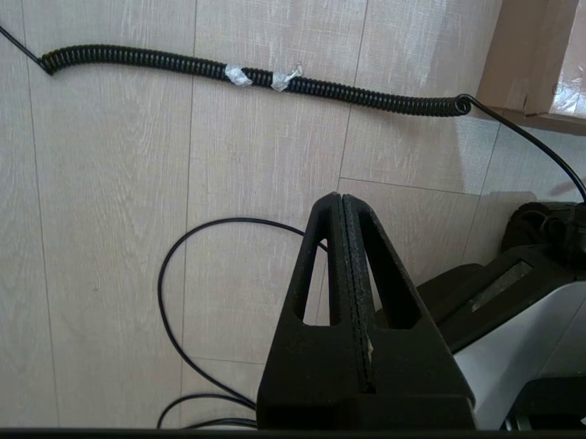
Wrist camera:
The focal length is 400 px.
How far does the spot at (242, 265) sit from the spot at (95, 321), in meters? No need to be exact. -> Best guess: 0.25 m.
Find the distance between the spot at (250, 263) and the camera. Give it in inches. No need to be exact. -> It's 23 in away.
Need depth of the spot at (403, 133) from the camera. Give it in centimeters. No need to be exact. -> Maybe 51 cm.
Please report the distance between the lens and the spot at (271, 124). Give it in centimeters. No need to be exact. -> Roughly 52 cm.
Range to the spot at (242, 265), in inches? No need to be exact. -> About 23 in from the camera.
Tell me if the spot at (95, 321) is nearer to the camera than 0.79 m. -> Yep.
